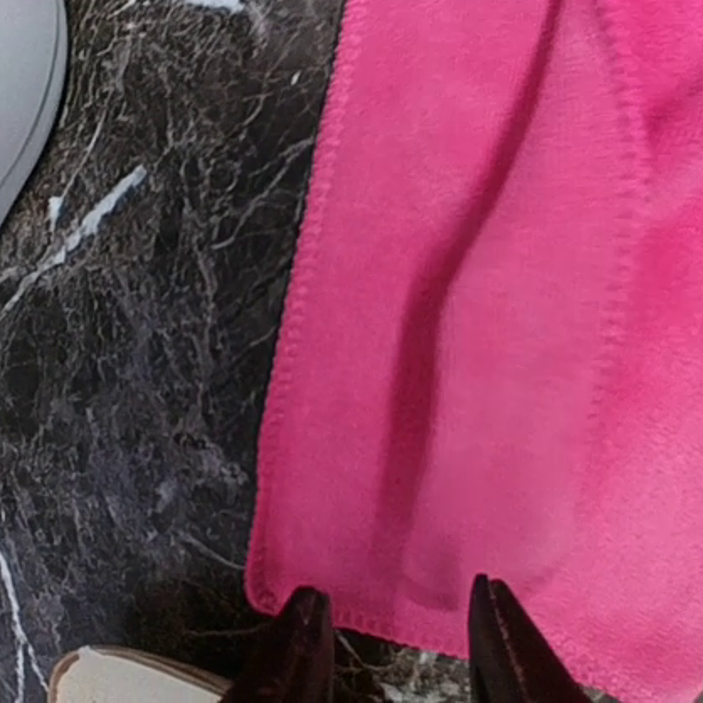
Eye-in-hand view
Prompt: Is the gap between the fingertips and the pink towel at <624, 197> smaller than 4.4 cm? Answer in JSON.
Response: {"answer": false}

